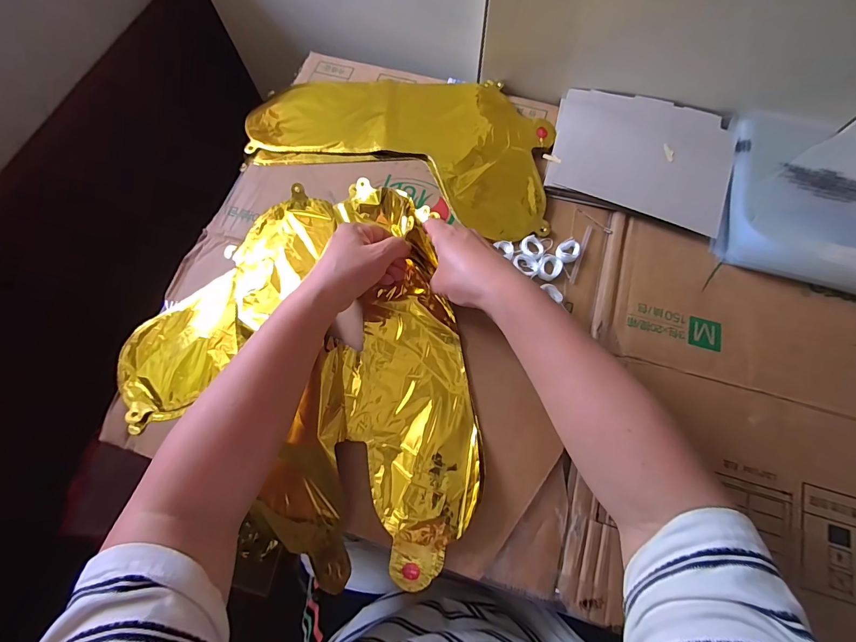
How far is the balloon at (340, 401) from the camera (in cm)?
39.4
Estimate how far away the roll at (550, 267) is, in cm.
42.1
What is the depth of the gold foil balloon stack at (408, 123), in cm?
48.2
